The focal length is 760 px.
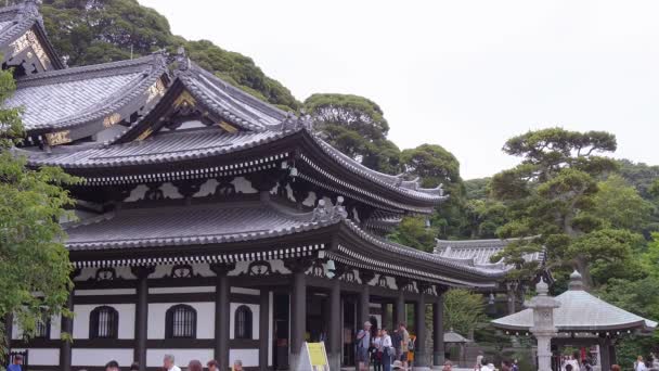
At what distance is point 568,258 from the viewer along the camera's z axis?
40562mm

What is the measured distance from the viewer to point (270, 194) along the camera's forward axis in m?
23.5

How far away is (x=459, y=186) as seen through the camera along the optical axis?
237 feet

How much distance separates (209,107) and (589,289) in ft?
86.5

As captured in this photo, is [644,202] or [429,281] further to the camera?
[644,202]

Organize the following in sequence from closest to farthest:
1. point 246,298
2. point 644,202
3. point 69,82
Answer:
1. point 246,298
2. point 69,82
3. point 644,202

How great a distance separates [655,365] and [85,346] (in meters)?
19.7

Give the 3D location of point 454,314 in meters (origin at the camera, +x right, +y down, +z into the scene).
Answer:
(8.15, 8.36, 49.31)

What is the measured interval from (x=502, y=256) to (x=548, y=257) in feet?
8.71

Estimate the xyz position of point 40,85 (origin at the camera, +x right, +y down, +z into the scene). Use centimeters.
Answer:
(-1233, -428, 3234)

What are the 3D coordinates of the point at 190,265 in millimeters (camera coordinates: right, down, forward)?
(-4081, 2334, 22203)

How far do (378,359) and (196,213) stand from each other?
24.4 feet

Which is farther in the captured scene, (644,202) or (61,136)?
(644,202)

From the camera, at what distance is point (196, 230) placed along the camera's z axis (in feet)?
71.7

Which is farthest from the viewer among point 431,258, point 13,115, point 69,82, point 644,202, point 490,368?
point 644,202

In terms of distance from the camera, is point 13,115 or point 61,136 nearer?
point 13,115

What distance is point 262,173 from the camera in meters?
22.9

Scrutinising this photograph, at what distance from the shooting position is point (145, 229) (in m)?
22.9

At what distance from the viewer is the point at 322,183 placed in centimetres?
2478

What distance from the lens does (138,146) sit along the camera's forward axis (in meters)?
25.2

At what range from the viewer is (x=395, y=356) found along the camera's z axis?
25.6m

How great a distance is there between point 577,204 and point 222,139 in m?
24.5

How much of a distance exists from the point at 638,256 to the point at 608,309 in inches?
1185
